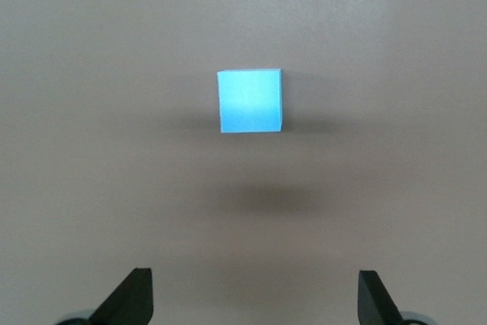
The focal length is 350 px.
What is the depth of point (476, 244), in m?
0.444
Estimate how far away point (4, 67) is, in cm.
39.5
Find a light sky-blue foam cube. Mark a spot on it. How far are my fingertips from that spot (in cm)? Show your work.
Where the fingertips would meet: at (256, 277), depth ~ 16.4 cm
Light sky-blue foam cube: at (251, 93), depth ~ 34.4 cm
Forward = object depth - fingertip depth = 34.4 - 16.4 = 18.0 cm
Right of the fingertips ~ -1.7 cm
Down from the fingertips ~ -11.3 cm
Straight-line distance = sqrt(forward**2 + right**2 + down**2) = sqrt(18.0**2 + (-1.7)**2 + (-11.3)**2) = 21.3 cm
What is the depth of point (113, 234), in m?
0.446
